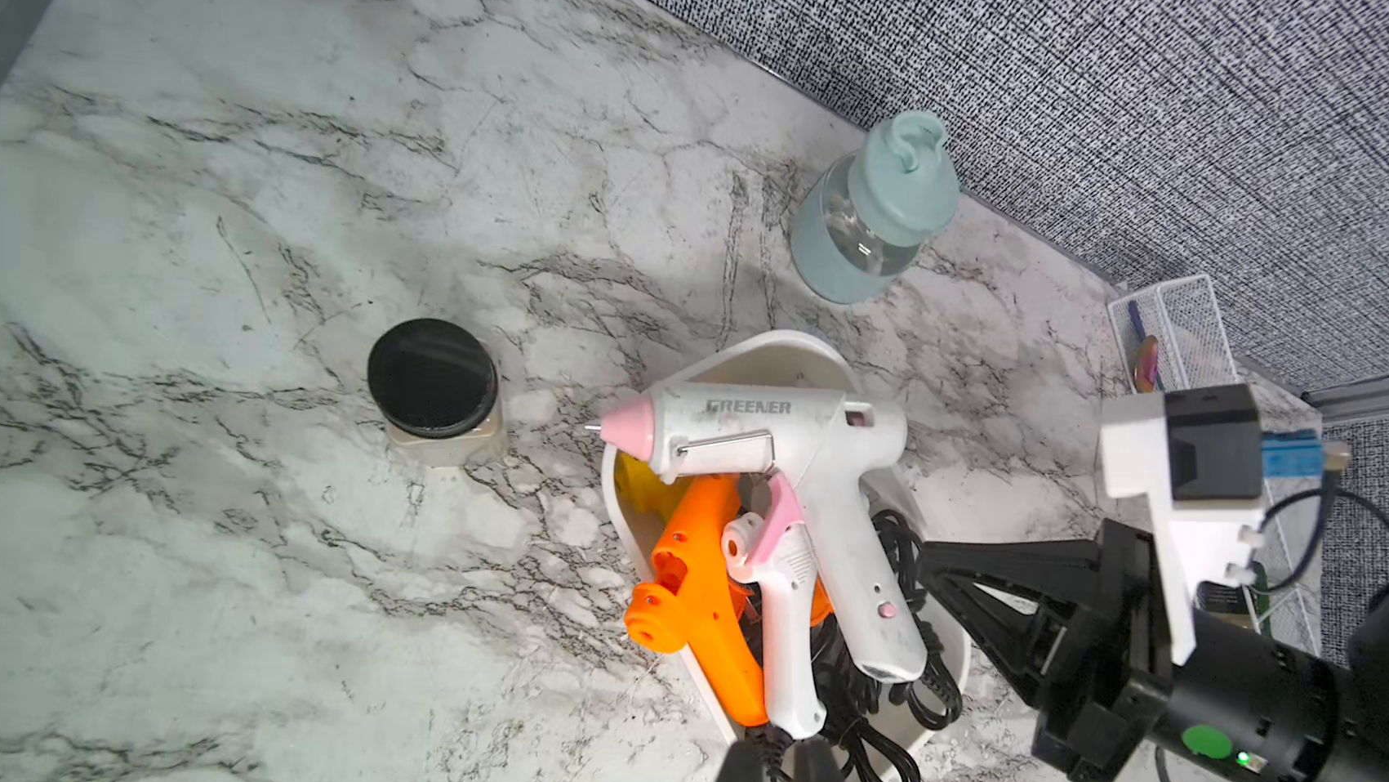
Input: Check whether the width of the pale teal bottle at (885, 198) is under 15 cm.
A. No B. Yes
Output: B
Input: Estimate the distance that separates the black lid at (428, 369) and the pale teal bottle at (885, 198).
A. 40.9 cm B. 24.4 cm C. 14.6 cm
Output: B
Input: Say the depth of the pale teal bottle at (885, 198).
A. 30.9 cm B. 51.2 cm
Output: A
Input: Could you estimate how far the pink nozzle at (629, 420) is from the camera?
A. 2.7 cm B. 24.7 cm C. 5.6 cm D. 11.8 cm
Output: B
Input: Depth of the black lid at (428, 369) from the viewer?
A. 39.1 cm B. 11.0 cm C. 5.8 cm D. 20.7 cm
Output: D
